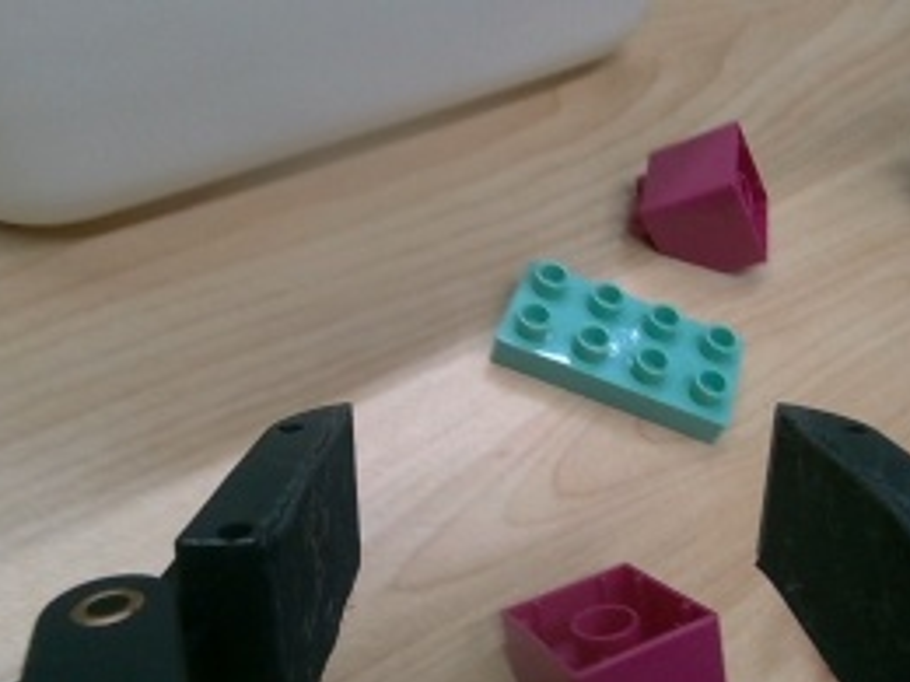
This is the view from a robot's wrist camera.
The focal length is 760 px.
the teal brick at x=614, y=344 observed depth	20.0 centimeters
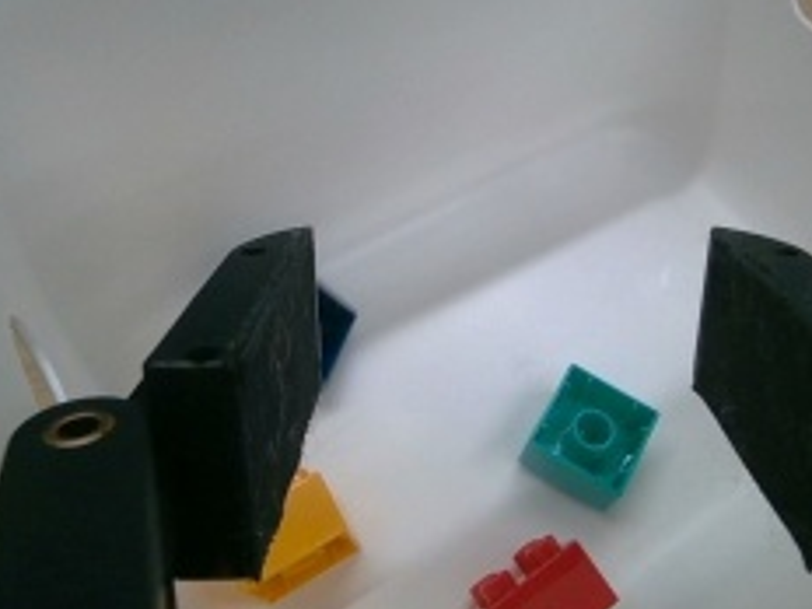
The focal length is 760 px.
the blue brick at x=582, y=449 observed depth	23.4 centimeters
